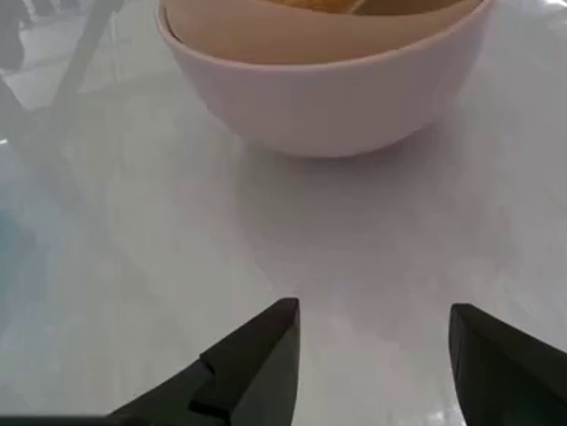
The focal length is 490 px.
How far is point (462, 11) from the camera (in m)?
0.221
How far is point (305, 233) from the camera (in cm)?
26.4
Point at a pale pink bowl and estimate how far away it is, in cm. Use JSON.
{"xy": [338, 108], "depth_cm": 20.4}
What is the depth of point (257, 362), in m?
0.074
